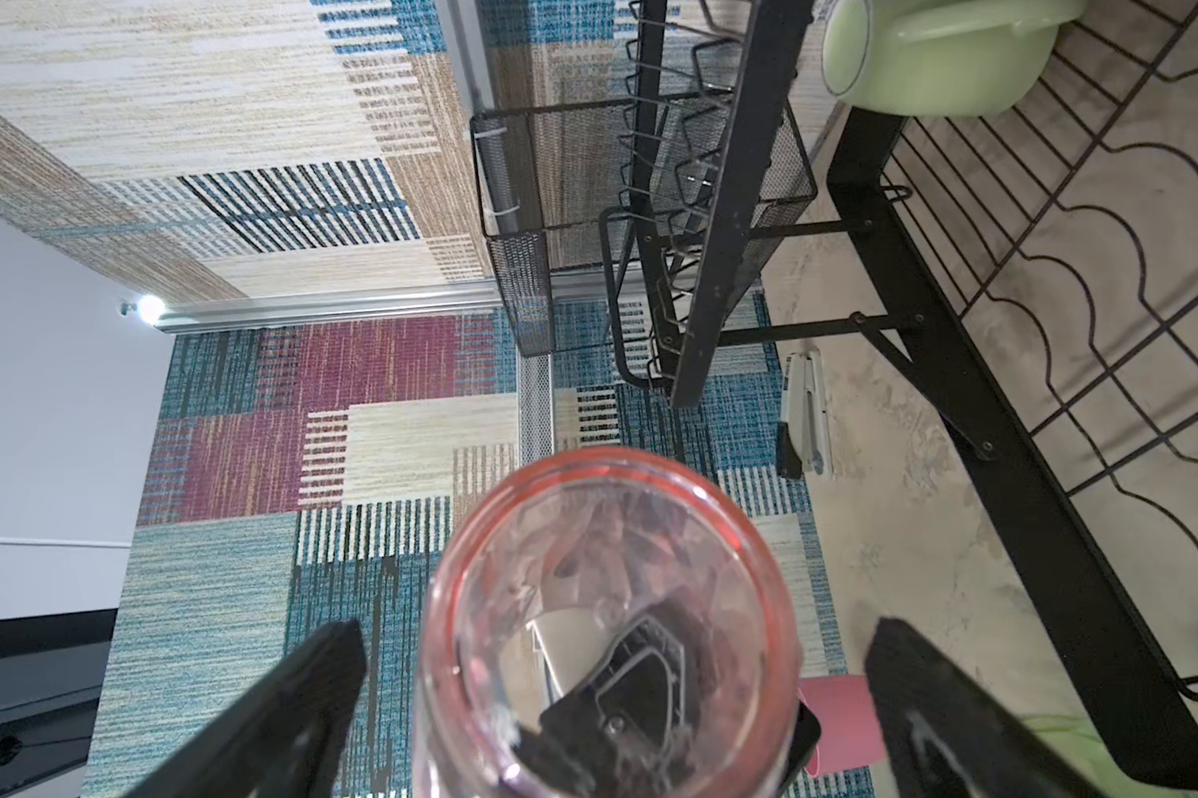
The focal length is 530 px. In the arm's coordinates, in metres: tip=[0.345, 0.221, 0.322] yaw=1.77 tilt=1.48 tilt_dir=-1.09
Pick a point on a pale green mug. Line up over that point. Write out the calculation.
Pale green mug: at (930, 47)
Going straight down, the gripper lands at: (615, 649)
Offset right in the image ≈ -0.280 m, ignoring height (the point only appears right of the landing spot because of the viewpoint)
Offset up in the image ≈ 0.012 m
Image right, in the arm's axes = (cos(yaw), sin(yaw)) = (cos(1.77), sin(1.77)) = (-0.198, 0.980)
Image up, in the arm's axes = (-sin(yaw), cos(yaw)) = (-0.980, -0.198)
Move = offset right × image right + offset up × image up = -0.280 × (-0.198, 0.980) + 0.012 × (-0.980, -0.198) = (0.044, -0.277) m
Target = tip + move = (0.345, 0.221) + (0.044, -0.277) = (0.389, -0.056) m
Length of the move = √(0.044² + (-0.277)²) = 0.280 m
Already lined up (within 0.02 m)? 0.280 ≥ 0.02, so no
